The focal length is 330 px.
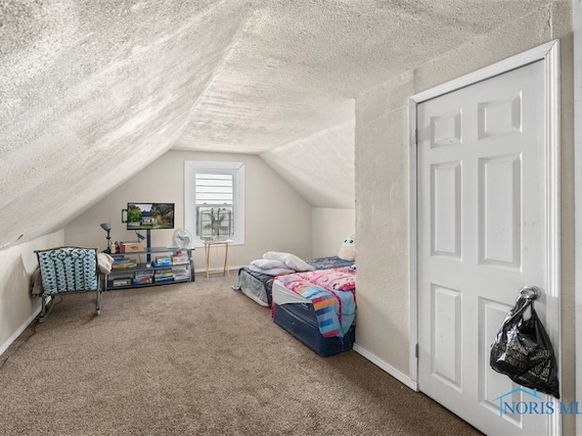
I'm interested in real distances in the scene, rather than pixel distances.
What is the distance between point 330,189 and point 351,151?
140cm

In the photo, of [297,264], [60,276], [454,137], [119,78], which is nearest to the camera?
[119,78]

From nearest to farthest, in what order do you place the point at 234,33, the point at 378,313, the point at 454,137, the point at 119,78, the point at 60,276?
the point at 119,78
the point at 234,33
the point at 454,137
the point at 378,313
the point at 60,276

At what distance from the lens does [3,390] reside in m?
2.13

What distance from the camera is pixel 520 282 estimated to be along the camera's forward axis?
5.46 feet

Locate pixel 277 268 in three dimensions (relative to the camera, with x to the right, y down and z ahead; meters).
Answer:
(-0.18, 0.64, 4.21)

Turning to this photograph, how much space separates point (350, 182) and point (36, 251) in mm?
3795

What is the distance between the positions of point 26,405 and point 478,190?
9.78 feet

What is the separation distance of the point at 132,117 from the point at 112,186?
2910mm

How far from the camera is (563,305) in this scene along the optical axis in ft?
4.90

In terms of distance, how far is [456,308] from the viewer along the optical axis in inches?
77.5

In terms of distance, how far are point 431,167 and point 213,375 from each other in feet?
6.83

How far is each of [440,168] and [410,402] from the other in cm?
147

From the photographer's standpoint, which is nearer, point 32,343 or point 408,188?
point 408,188

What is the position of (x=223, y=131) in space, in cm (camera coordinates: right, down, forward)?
(-87, -112, 421)

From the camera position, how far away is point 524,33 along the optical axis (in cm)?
162

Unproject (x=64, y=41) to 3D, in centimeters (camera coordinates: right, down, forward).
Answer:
(-48, -37, 68)

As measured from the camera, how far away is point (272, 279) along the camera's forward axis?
13.1 ft

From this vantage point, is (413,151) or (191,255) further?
(191,255)

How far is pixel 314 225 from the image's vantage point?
22.5ft

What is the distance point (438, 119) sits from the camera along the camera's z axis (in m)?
2.06

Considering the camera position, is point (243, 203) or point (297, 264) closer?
point (297, 264)

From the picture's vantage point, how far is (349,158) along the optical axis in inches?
166
